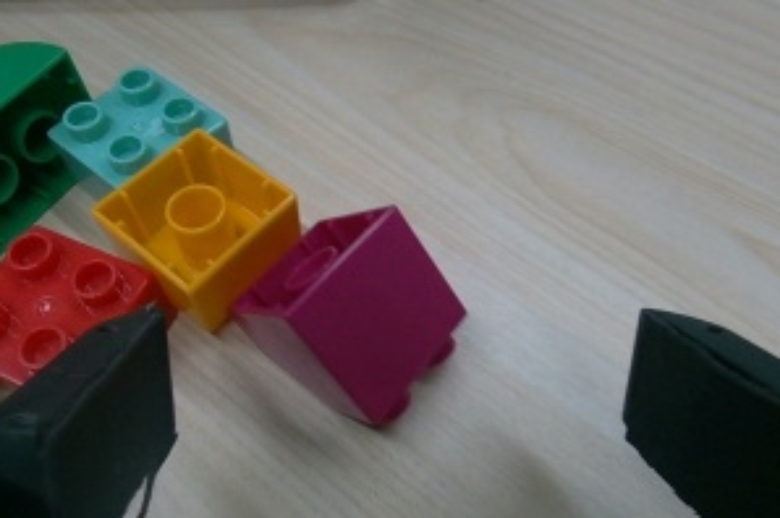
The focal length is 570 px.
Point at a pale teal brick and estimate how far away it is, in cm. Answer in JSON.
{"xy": [140, 113], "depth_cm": 14.1}
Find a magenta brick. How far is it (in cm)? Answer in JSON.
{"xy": [359, 310], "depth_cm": 10.6}
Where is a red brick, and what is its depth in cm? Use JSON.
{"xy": [37, 304], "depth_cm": 11.3}
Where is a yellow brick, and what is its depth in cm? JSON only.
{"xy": [195, 226], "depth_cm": 13.0}
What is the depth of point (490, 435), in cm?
12.1
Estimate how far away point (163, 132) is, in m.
0.14
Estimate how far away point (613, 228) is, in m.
0.15
